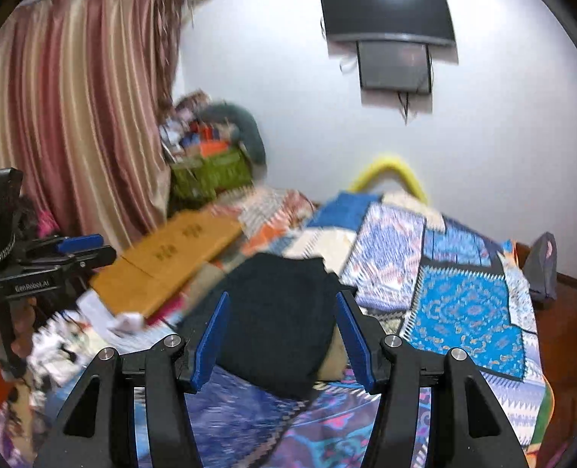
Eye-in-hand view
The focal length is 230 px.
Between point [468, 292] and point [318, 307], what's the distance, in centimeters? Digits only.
31.2
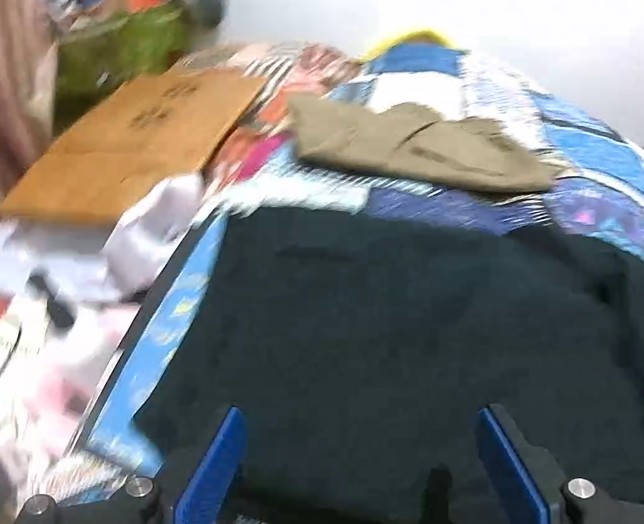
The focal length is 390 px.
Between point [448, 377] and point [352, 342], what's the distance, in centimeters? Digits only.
5.3
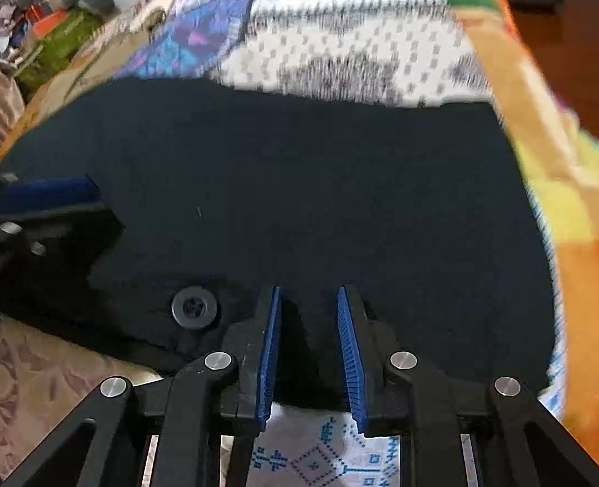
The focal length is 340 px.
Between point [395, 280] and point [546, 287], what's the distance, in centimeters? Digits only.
6.8
